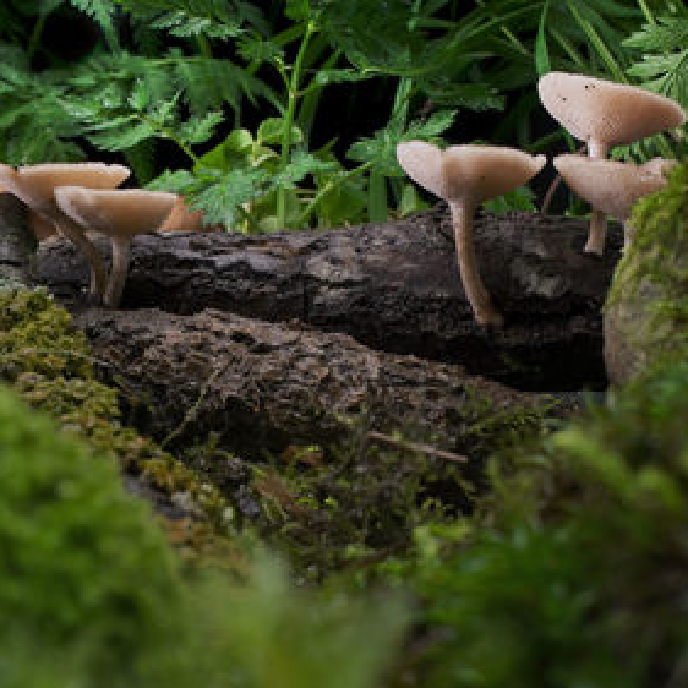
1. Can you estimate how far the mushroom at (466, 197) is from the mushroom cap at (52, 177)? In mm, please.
104
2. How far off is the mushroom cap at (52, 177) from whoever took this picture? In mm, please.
279
